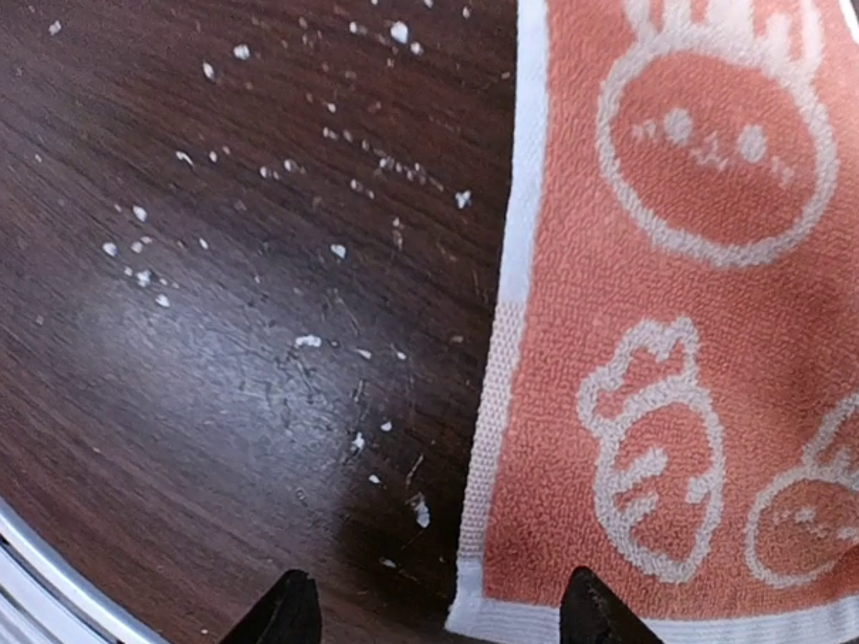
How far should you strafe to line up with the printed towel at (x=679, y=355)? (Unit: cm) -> right: 5.4 centimeters
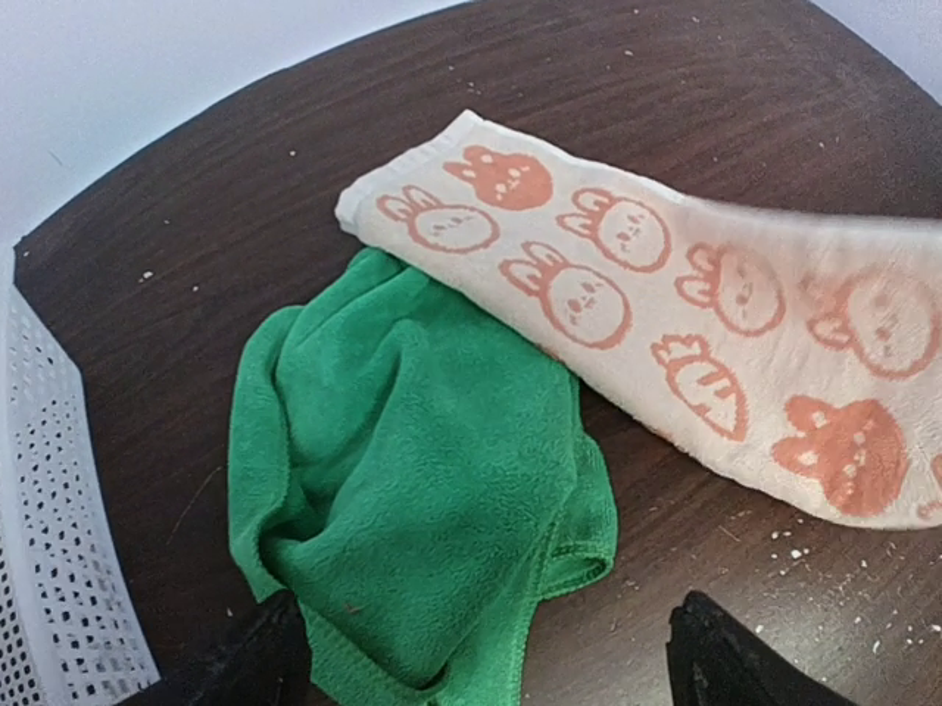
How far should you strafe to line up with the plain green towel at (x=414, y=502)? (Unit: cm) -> left: 2.5 centimeters
